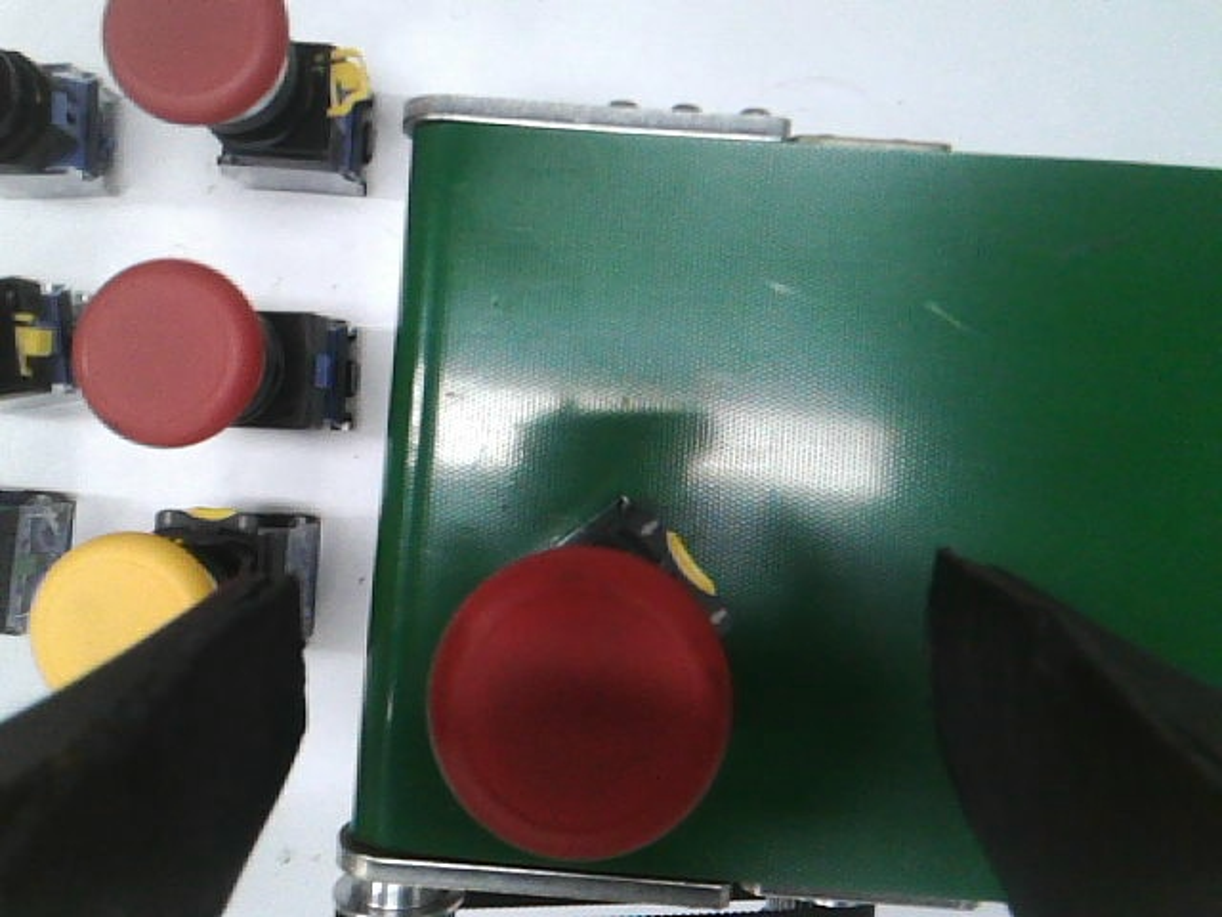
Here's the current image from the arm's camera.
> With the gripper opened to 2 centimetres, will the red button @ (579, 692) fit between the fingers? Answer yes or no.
no
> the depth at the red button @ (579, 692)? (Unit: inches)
approx. 4.6 inches
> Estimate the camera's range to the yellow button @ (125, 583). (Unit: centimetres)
approx. 18.7 centimetres
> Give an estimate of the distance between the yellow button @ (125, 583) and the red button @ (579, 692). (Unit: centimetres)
approx. 11.5 centimetres
